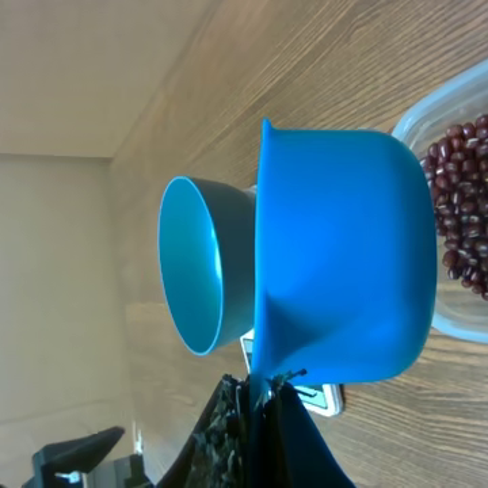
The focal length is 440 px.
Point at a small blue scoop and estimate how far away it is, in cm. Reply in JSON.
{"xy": [344, 209], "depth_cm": 8.9}
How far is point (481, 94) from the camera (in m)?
0.19
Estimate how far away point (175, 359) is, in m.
0.80
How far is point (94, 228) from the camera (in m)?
1.16
